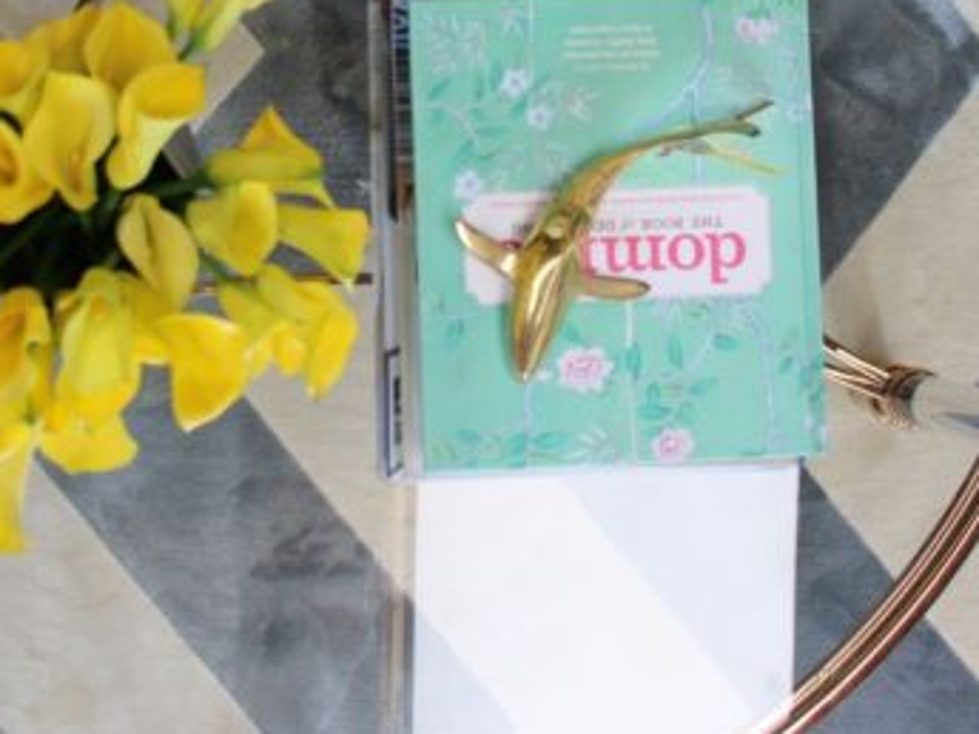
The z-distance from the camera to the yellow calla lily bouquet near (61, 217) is thirty-seven inches.
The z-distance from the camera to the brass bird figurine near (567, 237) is forty-four inches.
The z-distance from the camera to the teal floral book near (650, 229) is forty-five inches.
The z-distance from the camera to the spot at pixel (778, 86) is forty-five inches.
